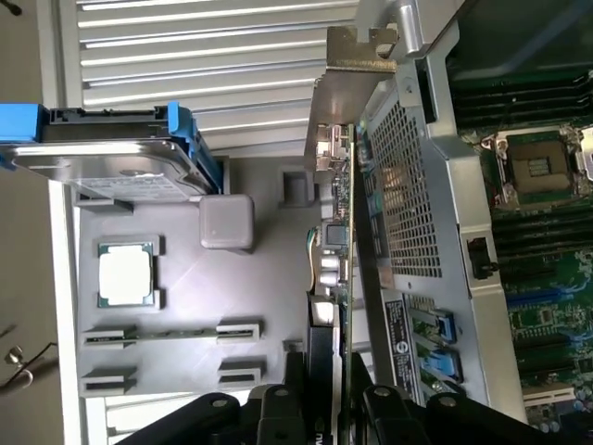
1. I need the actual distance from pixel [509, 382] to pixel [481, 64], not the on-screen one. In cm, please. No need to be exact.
about 28 cm
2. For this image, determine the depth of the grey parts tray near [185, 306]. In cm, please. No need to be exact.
about 32 cm
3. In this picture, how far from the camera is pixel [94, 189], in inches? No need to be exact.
about 10 in
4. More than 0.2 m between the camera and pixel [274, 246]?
yes
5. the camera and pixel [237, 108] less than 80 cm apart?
yes
